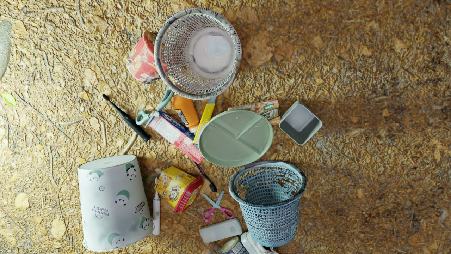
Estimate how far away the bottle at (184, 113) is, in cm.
102.1
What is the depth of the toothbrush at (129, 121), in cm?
108.0
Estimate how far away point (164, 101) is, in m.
1.008
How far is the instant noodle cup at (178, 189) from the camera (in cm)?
106.9
